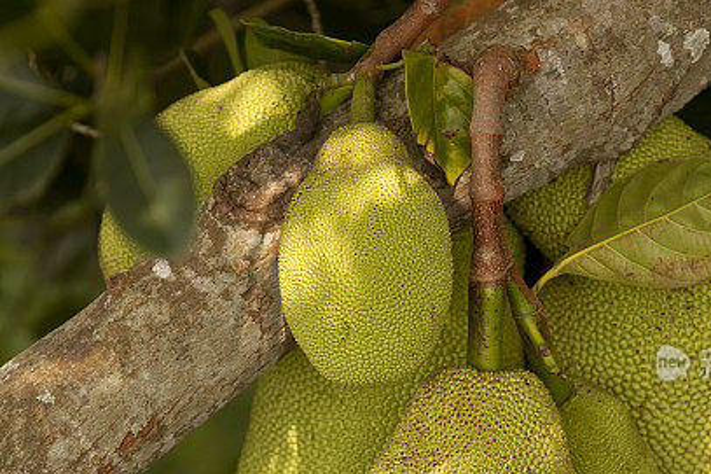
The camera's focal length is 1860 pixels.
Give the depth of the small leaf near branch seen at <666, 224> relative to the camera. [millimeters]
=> The small leaf near branch seen at <666, 224> sits about 1371 millimeters away.
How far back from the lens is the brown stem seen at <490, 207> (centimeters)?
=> It's about 130.0 centimeters away.
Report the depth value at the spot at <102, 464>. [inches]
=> I'd estimate 49.9 inches.
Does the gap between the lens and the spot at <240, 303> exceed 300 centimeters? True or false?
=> false
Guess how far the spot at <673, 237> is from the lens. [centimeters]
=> The camera is 137.1 centimeters from the spot at <673, 237>.
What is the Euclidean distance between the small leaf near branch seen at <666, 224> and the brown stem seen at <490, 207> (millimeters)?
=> I get 149 millimeters.
